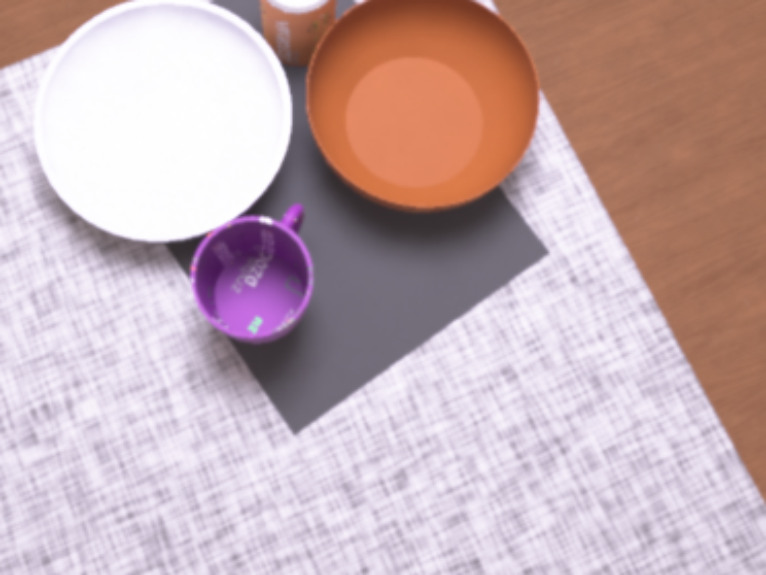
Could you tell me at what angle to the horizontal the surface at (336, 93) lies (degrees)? 44
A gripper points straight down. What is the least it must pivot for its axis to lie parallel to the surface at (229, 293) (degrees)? 90
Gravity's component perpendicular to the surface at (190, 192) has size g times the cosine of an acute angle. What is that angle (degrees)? 22
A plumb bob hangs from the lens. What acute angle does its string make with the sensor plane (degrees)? 80
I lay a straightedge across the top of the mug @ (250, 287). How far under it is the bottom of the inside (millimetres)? 96
